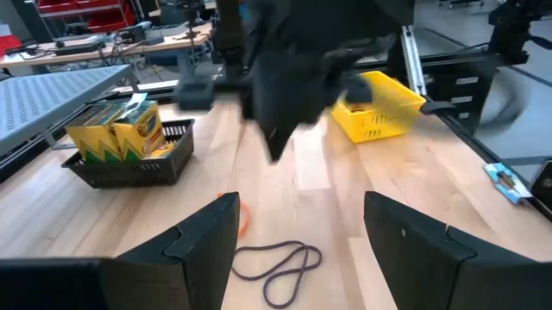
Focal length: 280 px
The side-to-side move that centers the gripper on the yellow tray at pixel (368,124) is 4.7 inches right.
The fingertips would come level with the yellow tray after a forward move of 11.8 inches.
Along where the gripper points, the separation between its tips and the yellow-and-green crayon box at pixel (136,126) is 9.8 inches.
The arm's lateral step to align the jaws with the yellow-and-green crayon box at pixel (136,126) is 7.5 inches left.
